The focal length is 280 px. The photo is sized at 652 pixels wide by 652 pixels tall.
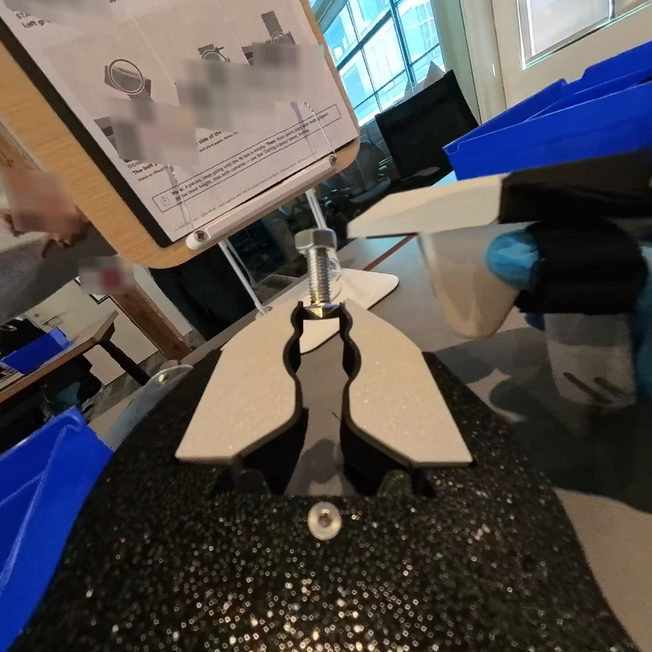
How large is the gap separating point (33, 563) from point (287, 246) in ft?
12.646

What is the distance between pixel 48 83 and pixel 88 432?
30.4 cm

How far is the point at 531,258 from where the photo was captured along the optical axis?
94 millimetres

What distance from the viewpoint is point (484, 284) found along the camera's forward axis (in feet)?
0.361

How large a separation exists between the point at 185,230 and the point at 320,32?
29.7cm

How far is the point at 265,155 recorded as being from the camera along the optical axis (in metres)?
0.334

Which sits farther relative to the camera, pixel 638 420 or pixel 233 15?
pixel 233 15

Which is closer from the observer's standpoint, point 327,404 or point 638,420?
point 638,420

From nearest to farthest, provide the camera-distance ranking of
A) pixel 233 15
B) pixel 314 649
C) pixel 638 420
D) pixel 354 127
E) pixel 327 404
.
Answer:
pixel 314 649, pixel 638 420, pixel 327 404, pixel 233 15, pixel 354 127

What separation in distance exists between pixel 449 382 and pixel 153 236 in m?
0.325

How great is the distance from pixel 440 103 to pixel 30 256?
179.9 cm

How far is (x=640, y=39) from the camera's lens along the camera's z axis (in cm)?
243.3

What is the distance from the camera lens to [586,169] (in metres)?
0.083

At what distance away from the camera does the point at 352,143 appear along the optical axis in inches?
15.13

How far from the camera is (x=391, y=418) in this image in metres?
0.073

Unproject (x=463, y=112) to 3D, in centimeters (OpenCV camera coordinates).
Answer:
(69.6, -108.1, 143.0)

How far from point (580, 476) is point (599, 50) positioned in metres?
4.364

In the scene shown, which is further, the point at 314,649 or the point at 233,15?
the point at 233,15

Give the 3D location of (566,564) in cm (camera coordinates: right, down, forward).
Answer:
(4.1, 4.0, 4.9)

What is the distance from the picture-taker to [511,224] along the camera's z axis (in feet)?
0.329

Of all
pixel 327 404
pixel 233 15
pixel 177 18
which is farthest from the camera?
pixel 233 15

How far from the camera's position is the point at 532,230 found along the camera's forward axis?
0.096 m

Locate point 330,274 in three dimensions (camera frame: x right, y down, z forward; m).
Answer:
(0.008, -0.087, 0.472)
